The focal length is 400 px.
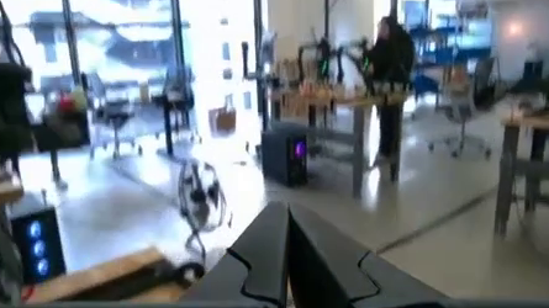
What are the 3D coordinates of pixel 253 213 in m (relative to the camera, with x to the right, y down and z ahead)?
(-0.174, 0.479, 3.238)

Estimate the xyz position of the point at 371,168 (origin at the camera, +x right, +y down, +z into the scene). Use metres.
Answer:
(0.887, 0.129, 3.739)

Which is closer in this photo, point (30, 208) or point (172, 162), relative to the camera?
point (30, 208)

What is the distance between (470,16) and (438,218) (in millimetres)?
2388

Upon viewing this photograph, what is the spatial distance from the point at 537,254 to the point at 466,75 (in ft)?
7.94

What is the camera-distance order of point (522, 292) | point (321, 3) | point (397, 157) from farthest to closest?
point (321, 3) > point (397, 157) > point (522, 292)

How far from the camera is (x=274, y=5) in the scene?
4840 millimetres

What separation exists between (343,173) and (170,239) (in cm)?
180.6

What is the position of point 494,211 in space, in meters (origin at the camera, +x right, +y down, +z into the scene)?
(1.688, 0.442, 3.166)

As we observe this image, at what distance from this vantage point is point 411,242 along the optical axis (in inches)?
108.10

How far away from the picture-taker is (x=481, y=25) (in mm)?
4204

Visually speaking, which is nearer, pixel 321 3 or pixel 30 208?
pixel 30 208

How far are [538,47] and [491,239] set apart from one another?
223.7cm

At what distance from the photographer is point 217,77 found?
17.227ft

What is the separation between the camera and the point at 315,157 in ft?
13.01

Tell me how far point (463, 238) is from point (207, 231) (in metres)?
1.76

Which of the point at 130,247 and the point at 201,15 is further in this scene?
the point at 201,15

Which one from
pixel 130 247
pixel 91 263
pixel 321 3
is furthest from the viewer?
pixel 321 3

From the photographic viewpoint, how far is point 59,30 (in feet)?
14.32

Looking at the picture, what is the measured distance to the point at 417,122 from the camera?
5.58 meters

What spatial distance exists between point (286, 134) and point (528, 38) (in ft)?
8.28

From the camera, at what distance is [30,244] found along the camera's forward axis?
2.15 m

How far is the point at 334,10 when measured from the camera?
4556 millimetres
